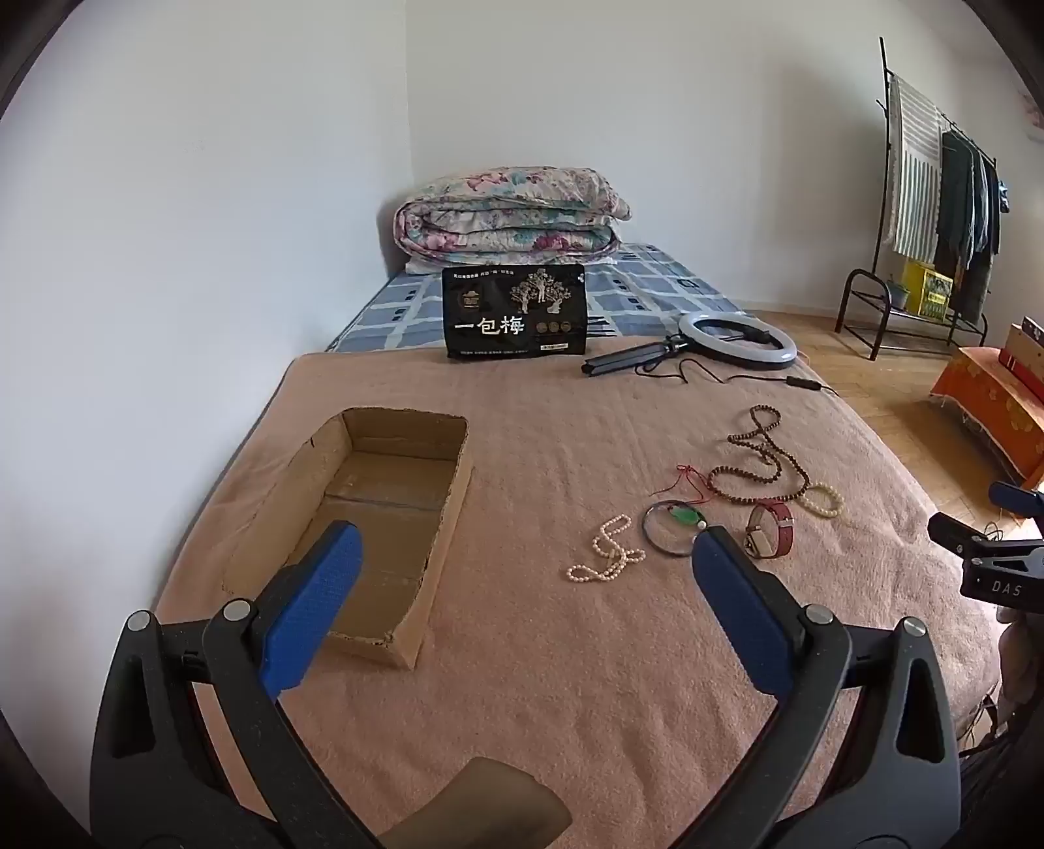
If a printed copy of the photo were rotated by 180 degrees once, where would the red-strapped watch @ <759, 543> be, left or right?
Left

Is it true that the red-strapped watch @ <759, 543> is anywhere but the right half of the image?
No

